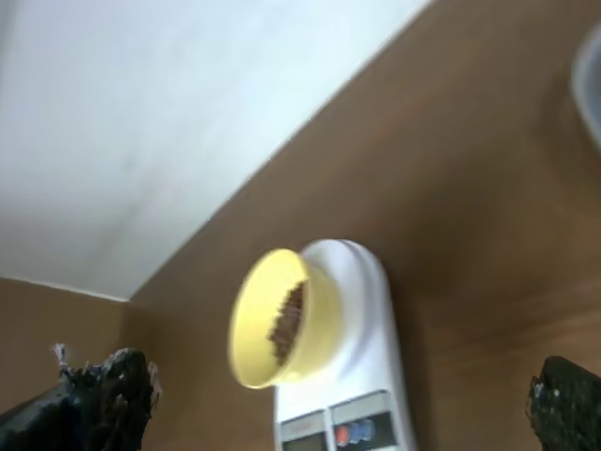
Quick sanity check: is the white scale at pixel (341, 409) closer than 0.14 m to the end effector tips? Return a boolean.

false

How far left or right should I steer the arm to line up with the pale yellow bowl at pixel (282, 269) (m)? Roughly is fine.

0.06 m left

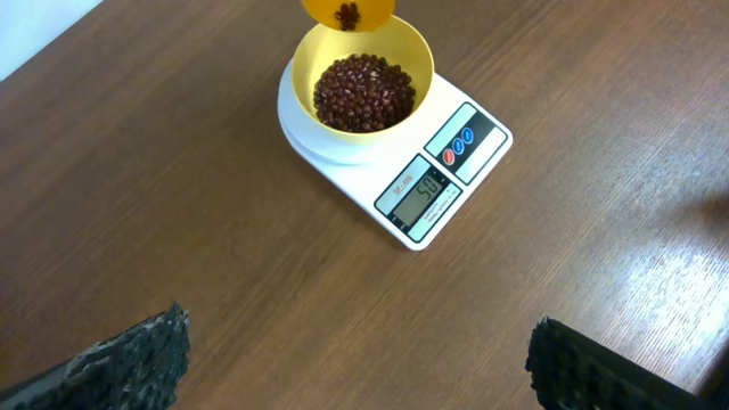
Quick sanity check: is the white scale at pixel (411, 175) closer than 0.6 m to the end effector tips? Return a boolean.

true

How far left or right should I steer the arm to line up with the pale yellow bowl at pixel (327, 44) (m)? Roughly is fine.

0.03 m left

